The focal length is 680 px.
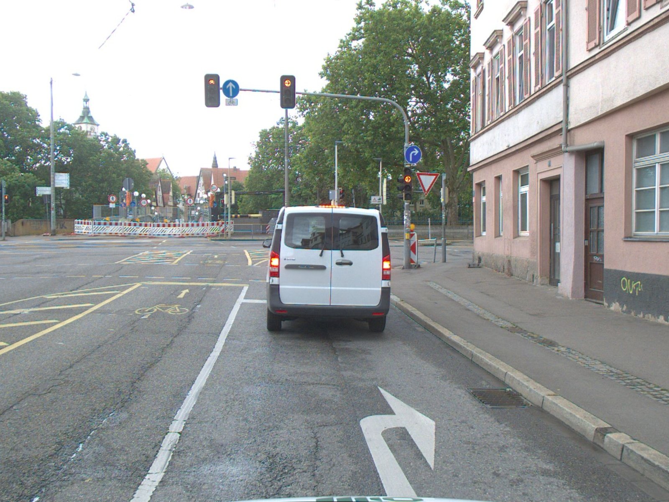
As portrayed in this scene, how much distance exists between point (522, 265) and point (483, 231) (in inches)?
232

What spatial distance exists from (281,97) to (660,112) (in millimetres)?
13629

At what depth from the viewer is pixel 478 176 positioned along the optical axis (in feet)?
78.7

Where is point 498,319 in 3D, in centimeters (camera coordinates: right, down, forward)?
(288, 115, 1188)

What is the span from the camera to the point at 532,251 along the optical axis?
17.6 m

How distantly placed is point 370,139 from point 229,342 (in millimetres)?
38046

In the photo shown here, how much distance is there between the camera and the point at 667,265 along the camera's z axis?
11.1 metres

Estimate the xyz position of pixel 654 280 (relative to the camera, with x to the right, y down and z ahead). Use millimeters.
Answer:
(5424, 480, 11459)

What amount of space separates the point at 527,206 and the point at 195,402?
1446 centimetres

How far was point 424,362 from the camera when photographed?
28.0 feet

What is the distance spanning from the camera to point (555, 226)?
1630 cm

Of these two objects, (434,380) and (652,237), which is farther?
(652,237)

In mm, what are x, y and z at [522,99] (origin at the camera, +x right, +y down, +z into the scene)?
(5250, -4050, 18897)

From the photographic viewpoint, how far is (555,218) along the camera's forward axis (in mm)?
16705

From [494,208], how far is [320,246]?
43.6ft

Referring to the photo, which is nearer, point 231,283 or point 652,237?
point 652,237

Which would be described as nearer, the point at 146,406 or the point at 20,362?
the point at 146,406

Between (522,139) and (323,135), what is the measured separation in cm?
3313

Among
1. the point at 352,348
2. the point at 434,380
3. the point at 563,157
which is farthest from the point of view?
the point at 563,157

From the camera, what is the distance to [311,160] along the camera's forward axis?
52.6 meters

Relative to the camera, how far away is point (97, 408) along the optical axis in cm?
598

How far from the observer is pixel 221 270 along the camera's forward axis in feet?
71.3

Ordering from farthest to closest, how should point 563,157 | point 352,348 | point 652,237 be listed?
point 563,157, point 652,237, point 352,348
